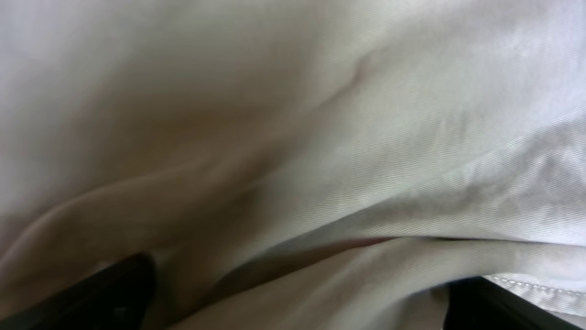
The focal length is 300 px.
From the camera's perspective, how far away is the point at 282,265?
0.10 metres

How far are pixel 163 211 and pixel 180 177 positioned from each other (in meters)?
0.01

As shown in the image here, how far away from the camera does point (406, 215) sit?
0.316ft

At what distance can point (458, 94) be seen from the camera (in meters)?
0.10

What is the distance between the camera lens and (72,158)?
3.45 inches

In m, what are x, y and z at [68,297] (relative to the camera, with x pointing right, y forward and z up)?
(-0.050, 0.064, -0.029)

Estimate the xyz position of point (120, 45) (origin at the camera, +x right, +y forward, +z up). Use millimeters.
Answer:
(-50, 84, 34)

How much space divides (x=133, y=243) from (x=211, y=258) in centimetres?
2.4

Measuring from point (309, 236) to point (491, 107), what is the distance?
0.07 m

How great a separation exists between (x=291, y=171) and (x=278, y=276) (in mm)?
34

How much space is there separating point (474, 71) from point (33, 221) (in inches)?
5.76

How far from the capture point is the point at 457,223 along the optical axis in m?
0.10

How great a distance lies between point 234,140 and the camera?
9.1 centimetres

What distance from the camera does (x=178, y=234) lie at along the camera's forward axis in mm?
92

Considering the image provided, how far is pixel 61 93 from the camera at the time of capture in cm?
8.4

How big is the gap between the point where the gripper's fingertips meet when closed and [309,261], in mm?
7

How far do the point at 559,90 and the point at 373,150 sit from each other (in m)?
0.07

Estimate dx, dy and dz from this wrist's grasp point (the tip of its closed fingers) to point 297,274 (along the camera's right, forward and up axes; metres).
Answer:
(0.002, -0.002, 0.000)

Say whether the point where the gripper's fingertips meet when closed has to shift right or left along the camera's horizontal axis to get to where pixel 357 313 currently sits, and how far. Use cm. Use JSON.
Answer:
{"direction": "right", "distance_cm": 2.0}

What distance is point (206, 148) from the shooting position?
0.09 m

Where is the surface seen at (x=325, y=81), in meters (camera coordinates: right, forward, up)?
(0.010, 0.092, 0.026)
